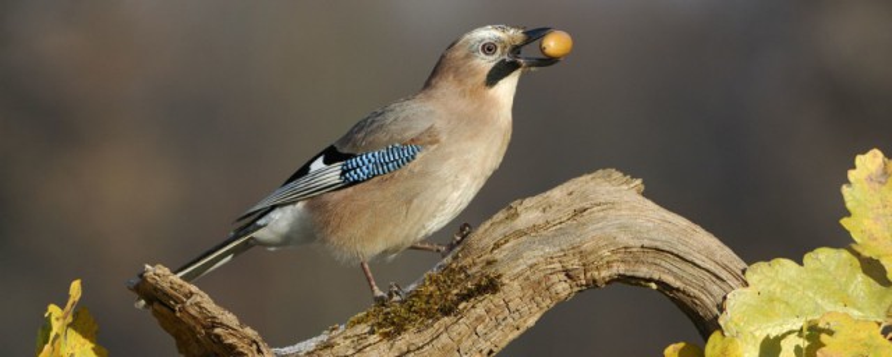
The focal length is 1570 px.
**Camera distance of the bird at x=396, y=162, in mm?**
The camera is 1071 mm from the bird at x=396, y=162.

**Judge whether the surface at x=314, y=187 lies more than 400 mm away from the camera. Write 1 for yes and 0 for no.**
1

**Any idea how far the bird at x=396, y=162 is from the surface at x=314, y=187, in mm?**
Around 65 mm.

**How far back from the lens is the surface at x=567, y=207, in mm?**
831 mm.

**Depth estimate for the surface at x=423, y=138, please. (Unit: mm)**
It's about 1078 mm away.

